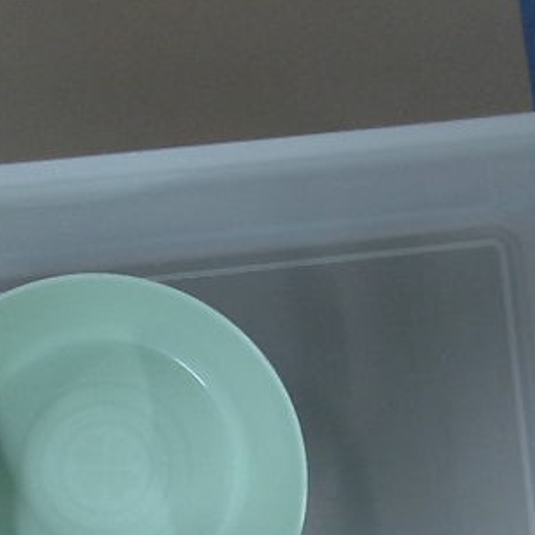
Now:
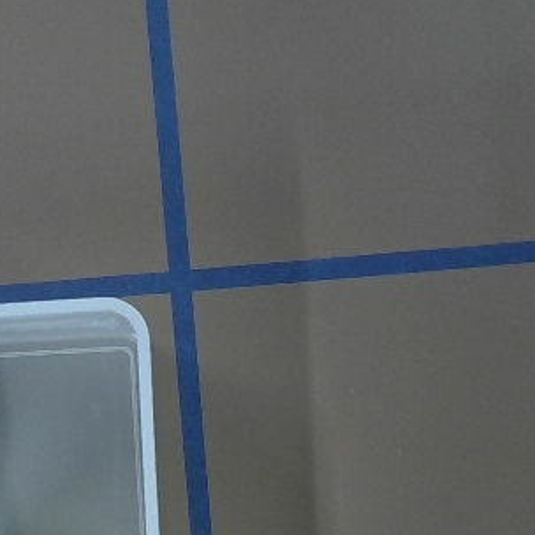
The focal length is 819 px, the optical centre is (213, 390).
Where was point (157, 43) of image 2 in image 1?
out of view
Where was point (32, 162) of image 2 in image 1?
[368, 1]
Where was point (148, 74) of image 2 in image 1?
out of view
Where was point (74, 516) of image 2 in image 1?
[447, 468]
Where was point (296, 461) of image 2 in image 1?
out of view
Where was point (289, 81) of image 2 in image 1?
out of view
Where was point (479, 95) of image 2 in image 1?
out of view
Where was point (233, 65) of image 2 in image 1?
out of view
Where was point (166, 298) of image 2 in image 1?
out of view
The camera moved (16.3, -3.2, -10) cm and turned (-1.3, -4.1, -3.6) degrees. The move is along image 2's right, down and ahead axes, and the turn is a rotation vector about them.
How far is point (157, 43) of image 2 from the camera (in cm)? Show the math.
Match in image 1: out of view, so can't triangulate
Depth: about 36.8 cm
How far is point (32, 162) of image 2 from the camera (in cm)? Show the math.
Match in image 1: (368, 1)
Lens distortion: small
Corrected for the turn = (368, 1) rotated by (1.3, 4.1, 3.6) degrees = (457, -16)
Disparity in x = 457 - 32 = 425 px
Pixels from centre = 457 - 213 = 244 px
Depth = (focal length * move right - pixels from centre * move ahead) / disparity = (819 * 16.3 - 244 * (-10)) / 425 = (13349.7 - (-2440)) / 425 = 15789.7 / 425 = 37.2 cm
